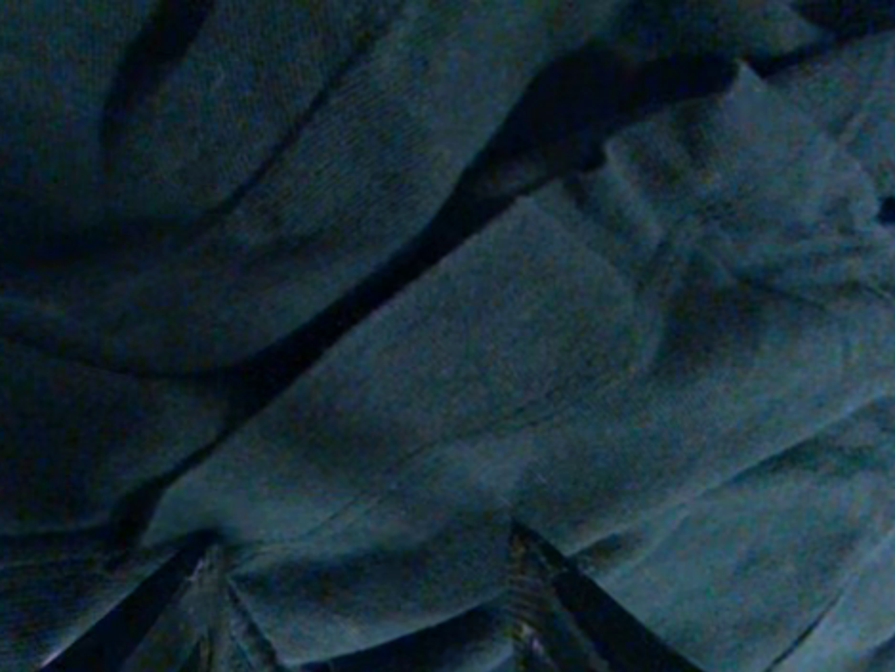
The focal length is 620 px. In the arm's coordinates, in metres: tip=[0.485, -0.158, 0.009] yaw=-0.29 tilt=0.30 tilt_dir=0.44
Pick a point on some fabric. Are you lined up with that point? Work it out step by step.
Fabric: pixel (342, 283)
Where the gripper would land: (364, 561)
Gap right in the image ≈ -0.004 m
Gap up in the image ≈ 0.044 m
Image right, in the arm's axes = (cos(yaw), sin(yaw)) = (cos(-0.29), sin(-0.29)) = (0.958, -0.286)
Image up, in the arm's axes = (-sin(yaw), cos(yaw)) = (0.286, 0.958)
Move = gap right * image right + gap up * image up = -0.004 * (0.958, -0.286) + 0.044 * (0.286, 0.958) = (0.009, 0.043) m
New position = tip + move = (0.485, -0.158) + (0.009, 0.043) = (0.494, -0.115) m
Distance to move = sqrt(0.009^2 + 0.043^2) = 0.044 m
Lined up (within 0.02 m)? 0.044 >= 0.02, so no
